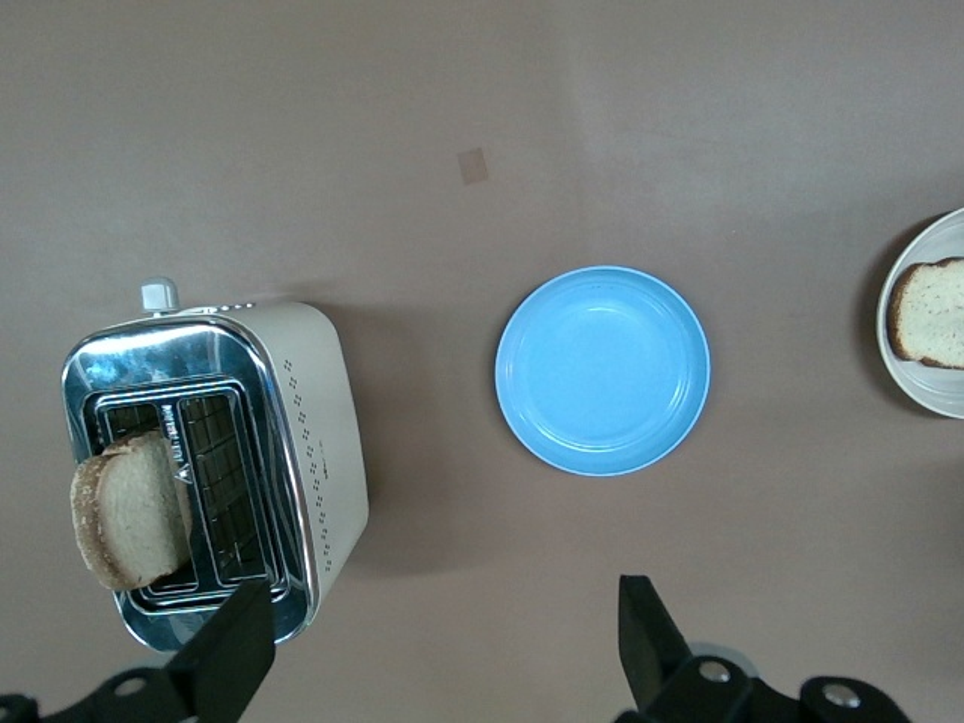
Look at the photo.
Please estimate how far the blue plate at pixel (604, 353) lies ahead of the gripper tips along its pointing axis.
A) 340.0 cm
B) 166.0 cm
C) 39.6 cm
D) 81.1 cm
C
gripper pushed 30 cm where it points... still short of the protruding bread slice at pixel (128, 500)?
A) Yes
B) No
B
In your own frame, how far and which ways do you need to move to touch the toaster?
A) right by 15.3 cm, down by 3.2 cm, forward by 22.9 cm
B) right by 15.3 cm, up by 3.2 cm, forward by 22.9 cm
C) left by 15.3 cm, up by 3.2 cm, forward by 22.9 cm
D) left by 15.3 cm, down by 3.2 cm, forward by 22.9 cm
C
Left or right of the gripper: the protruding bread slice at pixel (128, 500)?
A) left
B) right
A
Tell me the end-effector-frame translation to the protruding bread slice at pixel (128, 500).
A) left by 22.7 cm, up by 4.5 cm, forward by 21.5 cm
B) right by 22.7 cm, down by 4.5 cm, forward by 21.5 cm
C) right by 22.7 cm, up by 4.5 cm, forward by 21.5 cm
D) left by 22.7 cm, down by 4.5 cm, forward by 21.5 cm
D
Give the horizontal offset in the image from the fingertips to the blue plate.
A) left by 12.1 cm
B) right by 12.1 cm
B
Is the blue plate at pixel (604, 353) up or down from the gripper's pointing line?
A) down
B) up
B
